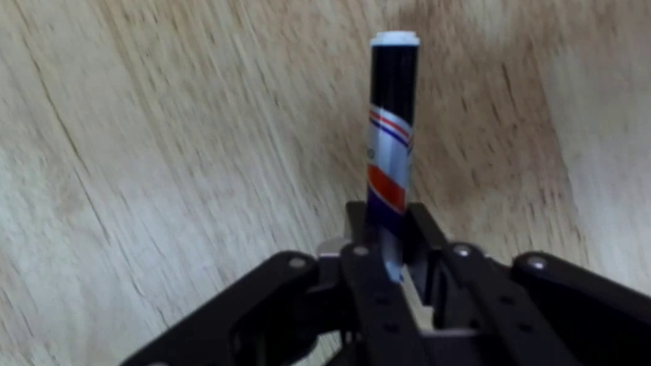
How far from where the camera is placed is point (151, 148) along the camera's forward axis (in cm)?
20.5

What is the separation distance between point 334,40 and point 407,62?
0.172 feet

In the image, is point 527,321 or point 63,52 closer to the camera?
point 527,321

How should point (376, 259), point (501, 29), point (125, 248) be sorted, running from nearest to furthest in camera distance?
point (376, 259) → point (501, 29) → point (125, 248)

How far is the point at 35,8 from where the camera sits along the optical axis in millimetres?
196

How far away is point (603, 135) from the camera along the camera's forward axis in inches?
7.49

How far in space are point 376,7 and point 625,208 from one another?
135 mm

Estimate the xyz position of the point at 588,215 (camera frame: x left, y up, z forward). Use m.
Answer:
(-0.112, -0.014, 0.197)

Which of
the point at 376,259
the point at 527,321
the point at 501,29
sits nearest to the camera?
the point at 527,321

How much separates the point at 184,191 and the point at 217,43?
69mm

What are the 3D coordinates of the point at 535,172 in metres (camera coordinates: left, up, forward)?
(-0.089, 0.004, 0.195)

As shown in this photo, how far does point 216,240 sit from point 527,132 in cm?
14.7

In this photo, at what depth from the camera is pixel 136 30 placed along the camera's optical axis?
0.194 m

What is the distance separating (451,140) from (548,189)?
0.153 ft

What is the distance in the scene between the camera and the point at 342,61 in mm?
191

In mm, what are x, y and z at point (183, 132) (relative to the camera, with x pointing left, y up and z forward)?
(65, 23, 203)

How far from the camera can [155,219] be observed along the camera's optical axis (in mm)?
212

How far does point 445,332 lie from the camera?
0.098 m

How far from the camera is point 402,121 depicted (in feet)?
0.498

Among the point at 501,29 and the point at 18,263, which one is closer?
the point at 501,29

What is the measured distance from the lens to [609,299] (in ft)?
0.352
